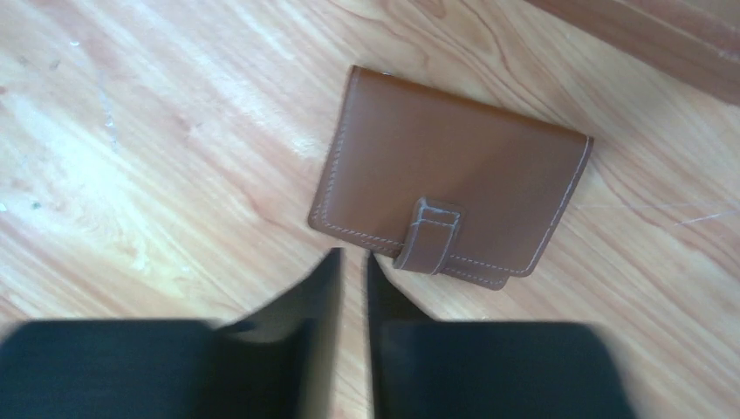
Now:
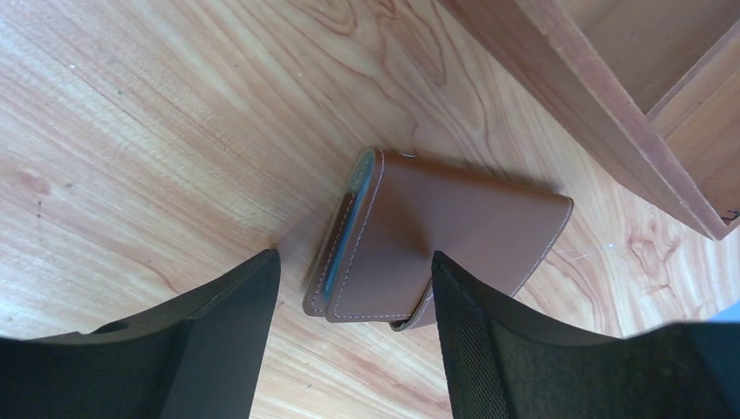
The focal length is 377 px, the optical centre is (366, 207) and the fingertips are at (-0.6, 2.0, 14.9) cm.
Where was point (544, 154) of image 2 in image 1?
[588, 76]
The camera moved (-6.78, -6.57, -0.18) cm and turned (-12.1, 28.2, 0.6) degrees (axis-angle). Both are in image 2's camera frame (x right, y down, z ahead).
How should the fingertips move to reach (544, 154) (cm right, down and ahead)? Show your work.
Same point in image 1: (588, 76)
Lens distortion: small
Without the rotation = (588, 76) rotated by (12.1, -28.2, -0.6) degrees = (388, 4)
Parallax in x = 388 - 544 = -156 px
Pixels from centre = 388 - 366 = 22 px
Depth = (focal length × move right - pixels from centre × move ahead) / parallax = (377 × (-6.78) - 22 × (-0.18)) / (-156) = (-2556.06 - (-3.96)) / (-156) = -2552.1 / (-156) = 16.4 cm
Right of the camera = (x - centre x) × depth / focal length = (544 - 366) × 16.4 / 377 = 7.7 cm
Down from the camera = (y - centre y) × depth / focal length = (154 - 207) × 16.4 / 377 = -2.3 cm
Offset = (right, down, depth) - fingertips = (7.7, -2.3, 16.4) - (-0.6, 2.0, 14.9) = (8.3, -4.3, 1.5) cm
Between the fingers? no
